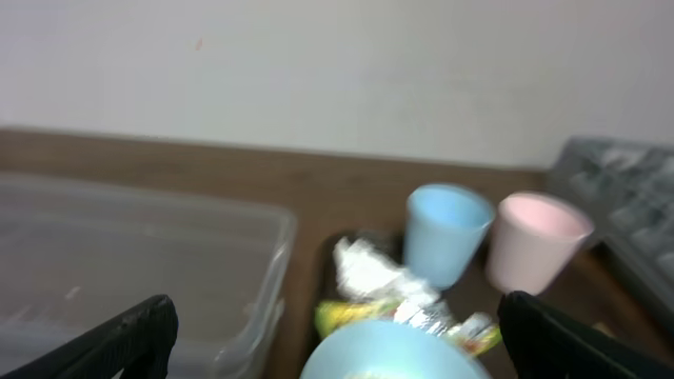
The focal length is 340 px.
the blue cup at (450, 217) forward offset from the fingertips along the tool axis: 23.6 centimeters
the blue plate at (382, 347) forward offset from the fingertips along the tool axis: 9.7 centimeters
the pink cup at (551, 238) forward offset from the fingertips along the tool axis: 17.4 centimeters
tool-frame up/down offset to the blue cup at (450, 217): 11.0 centimeters down
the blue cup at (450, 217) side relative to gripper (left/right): right
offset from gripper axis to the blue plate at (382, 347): 3.1 centimeters to the right, then 13.4 centimeters down
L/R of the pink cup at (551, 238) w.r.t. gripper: right
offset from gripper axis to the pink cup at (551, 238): 18.3 centimeters to the right, then 9.4 centimeters down
